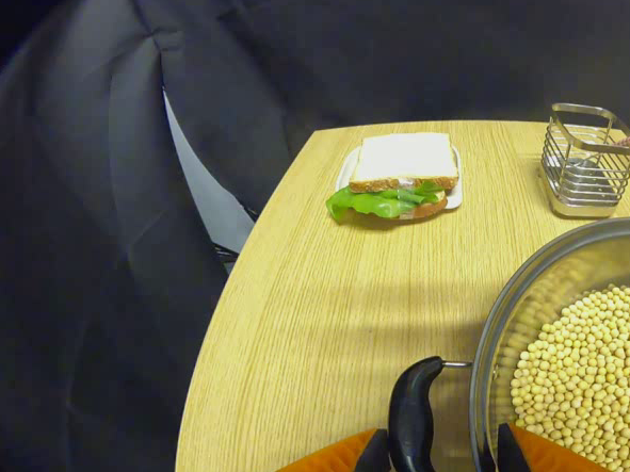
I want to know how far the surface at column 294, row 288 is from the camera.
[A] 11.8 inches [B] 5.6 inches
A
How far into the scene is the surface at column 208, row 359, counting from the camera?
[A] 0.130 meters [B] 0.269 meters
B
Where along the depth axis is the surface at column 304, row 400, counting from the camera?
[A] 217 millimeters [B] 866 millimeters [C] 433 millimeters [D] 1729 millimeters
A
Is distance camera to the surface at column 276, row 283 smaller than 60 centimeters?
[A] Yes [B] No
A
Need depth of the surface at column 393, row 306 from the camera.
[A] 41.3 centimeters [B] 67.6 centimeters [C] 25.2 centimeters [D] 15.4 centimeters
C
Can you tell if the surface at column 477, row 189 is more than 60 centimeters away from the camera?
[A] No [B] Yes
A
